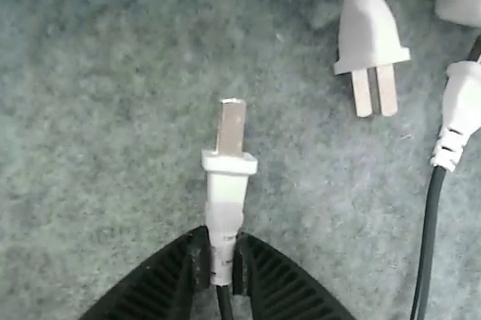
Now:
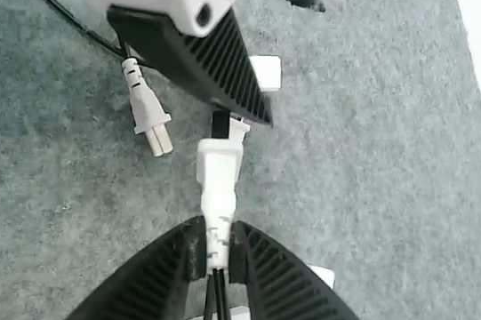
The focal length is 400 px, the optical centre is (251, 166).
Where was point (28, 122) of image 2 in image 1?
[180, 26]
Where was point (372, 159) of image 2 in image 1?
out of view
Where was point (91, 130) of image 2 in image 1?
[270, 55]
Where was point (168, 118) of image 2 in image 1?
[404, 57]
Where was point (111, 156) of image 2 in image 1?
[292, 105]
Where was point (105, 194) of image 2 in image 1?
[273, 164]
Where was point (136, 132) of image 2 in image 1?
[337, 70]
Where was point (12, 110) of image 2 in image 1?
[161, 2]
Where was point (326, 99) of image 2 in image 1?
out of view
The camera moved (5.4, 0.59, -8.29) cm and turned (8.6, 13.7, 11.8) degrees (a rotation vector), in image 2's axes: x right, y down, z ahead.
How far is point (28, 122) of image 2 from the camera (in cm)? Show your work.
In image 1: (180, 26)
Lens distortion: small
Without the rotation = (180, 26) rotated by (-8.6, -13.7, -11.8) degrees = (57, 110)
Parallax in x = 57 - 28 = 29 px
Pixels from centre = 57 - 251 = -194 px
Depth = (focal length × move right - pixels from centre × move ahead) / parallax = (400 × 5.4 - (-194) × (-8.29)) / 29 = (2160 - 1608.26) / 29 = 551.74 / 29 = 19.0 cm
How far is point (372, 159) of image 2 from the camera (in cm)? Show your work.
In image 1: out of view, so can't triangulate
Depth by eye ≈ 33.1 cm
